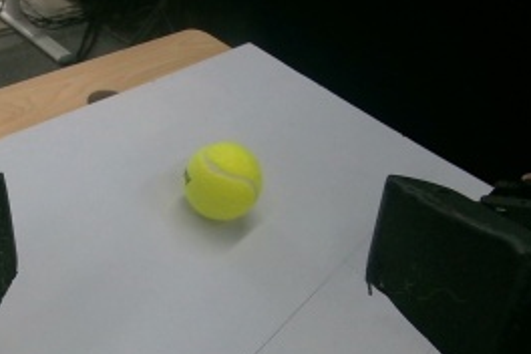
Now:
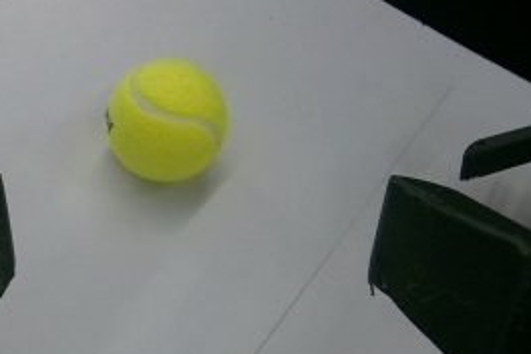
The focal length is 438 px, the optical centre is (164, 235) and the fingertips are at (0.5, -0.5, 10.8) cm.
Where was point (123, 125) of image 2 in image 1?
[197, 179]
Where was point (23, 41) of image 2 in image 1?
[121, 127]
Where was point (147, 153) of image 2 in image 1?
[210, 198]
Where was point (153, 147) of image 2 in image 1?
[216, 194]
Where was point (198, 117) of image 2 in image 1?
[245, 178]
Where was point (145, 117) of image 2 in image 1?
[212, 175]
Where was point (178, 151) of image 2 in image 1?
[231, 197]
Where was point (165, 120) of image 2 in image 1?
[225, 178]
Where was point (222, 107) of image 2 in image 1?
[260, 173]
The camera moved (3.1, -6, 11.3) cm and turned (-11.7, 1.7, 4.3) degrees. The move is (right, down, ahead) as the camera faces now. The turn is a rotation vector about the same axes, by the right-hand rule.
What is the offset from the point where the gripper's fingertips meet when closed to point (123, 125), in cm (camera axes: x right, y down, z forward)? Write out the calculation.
Same point in image 1: (197, 179)
Lens distortion: small
With the camera's turn undone = (197, 179) rotated by (11.7, -1.7, -4.3) degrees = (177, 83)
Shift in x = 177 - 123 = 54 px
Pixels from centre = 177 - 164 = 13 px
Depth = (focal length × move right - pixels from centre × move ahead) / shift = (438 × 3.1 - 13 × 11.3) / 54 = (1357.8 - 146.9) / 54 = 1210.9 / 54 = 22.4 cm
Right of the camera = (x - centre x) × depth / focal length = (123 - 164) × 22.4 / 438 = -2.1 cm
Down from the camera = (y - centre y) × depth / focal length = (125 - 235) × 22.4 / 438 = -5.6 cm
From the fingertips = (right, down, depth) - fingertips = (-2.1, -5.6, 22.4) - (0.5, -0.5, 10.8) = (-2.6, -5.1, 11.6) cm
Would the fingertips close on that exact spot? no
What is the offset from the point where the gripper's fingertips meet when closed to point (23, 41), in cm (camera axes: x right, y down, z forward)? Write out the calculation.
Same point in image 1: (121, 127)
Lens distortion: small
With the camera's turn undone = (121, 127) rotated by (11.7, -1.7, -4.3) degrees = (92, 30)
Shift in x = 92 - 23 = 69 px
Pixels from centre = 92 - 164 = -72 px
Depth = (focal length × move right - pixels from centre × move ahead) / shift = (438 × 3.1 - (-72) × 11.3) / 69 = (1357.8 - (-813.6)) / 69 = 2171.4 / 69 = 31.5 cm
Right of the camera ≈ -10.2 cm
Down from the camera ≈ -14.1 cm
From the fingertips = (right, down, depth) - fingertips = (-10.2, -14.1, 31.5) - (0.5, -0.5, 10.8) = (-10.7, -13.6, 20.7) cm
Would the fingertips close on that exact spot? no
